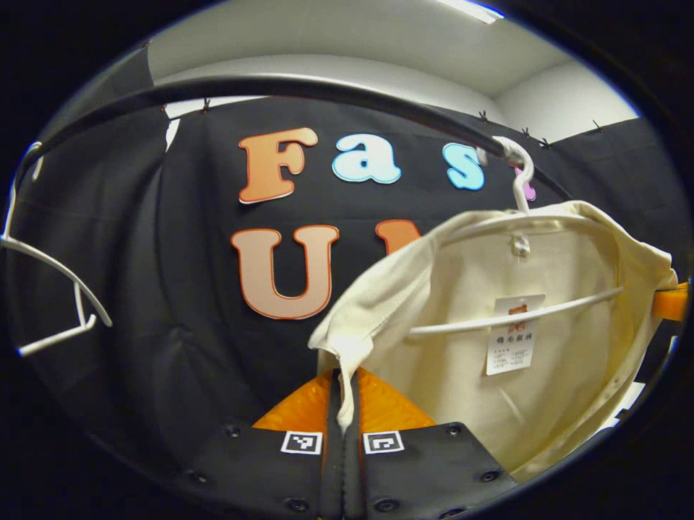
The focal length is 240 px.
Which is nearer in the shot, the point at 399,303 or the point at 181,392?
the point at 399,303

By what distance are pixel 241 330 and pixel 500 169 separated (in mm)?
1169

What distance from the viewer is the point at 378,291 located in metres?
0.147

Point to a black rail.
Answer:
(288, 90)

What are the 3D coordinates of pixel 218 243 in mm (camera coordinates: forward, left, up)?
(604, 377, 55)

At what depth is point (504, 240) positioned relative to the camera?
0.169 m

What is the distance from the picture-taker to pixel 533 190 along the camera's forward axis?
0.717 m

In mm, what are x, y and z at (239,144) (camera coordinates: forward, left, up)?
(670, 383, 473)

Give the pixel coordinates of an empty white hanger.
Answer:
[60, 266]

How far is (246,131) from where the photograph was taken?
2.279ft

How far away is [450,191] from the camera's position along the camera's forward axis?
702mm

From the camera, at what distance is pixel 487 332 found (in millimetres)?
170

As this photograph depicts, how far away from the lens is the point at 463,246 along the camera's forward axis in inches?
7.17

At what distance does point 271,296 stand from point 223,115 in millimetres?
895

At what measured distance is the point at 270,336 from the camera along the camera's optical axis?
0.602 meters

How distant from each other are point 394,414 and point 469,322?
11.7 cm

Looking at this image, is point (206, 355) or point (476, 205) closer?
point (206, 355)

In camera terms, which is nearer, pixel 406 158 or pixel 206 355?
pixel 206 355

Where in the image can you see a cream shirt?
(533, 347)

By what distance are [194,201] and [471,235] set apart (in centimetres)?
75.6
